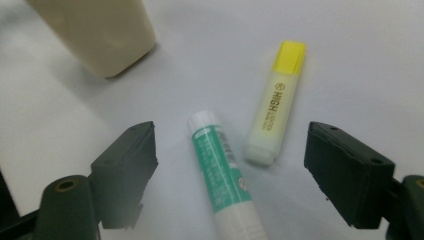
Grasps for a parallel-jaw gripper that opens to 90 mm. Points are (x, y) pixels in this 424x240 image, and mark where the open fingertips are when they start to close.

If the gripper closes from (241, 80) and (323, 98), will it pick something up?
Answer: Yes

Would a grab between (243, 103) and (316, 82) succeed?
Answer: Yes

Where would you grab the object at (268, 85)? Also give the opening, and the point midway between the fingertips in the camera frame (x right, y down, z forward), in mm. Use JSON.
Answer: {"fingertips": [[250, 92], [307, 103]], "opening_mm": 47, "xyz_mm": [56, -19, 182]}

